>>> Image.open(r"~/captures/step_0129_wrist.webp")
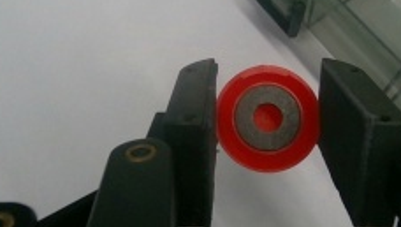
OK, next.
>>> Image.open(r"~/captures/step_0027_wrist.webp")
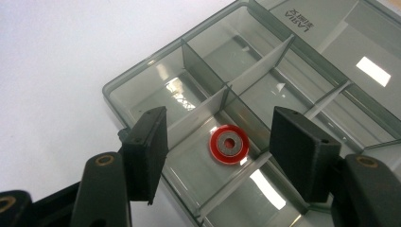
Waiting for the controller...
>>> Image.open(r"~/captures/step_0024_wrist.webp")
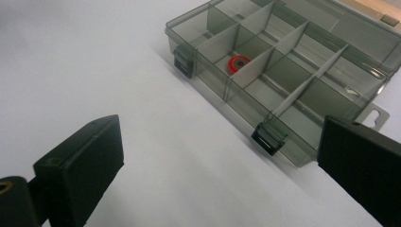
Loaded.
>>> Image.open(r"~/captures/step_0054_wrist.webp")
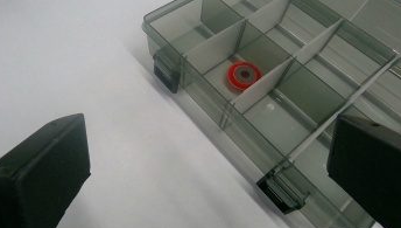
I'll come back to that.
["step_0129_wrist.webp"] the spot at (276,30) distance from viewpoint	0.17m
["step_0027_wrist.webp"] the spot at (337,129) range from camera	0.16m
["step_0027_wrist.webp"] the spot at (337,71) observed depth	0.13m
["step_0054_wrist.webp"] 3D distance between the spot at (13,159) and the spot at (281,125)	0.18m
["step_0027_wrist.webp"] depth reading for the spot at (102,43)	0.19m
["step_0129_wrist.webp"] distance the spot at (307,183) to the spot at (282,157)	0.07m
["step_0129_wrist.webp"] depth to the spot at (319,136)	0.09m
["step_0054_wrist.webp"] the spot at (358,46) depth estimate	0.22m
